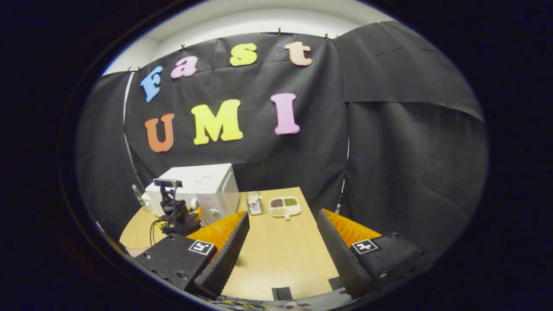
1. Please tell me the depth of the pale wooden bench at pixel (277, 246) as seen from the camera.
449 millimeters
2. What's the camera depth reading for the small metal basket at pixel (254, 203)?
672 millimeters
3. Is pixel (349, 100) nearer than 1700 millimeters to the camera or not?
yes
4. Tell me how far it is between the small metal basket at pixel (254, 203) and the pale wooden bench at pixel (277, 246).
287 millimeters
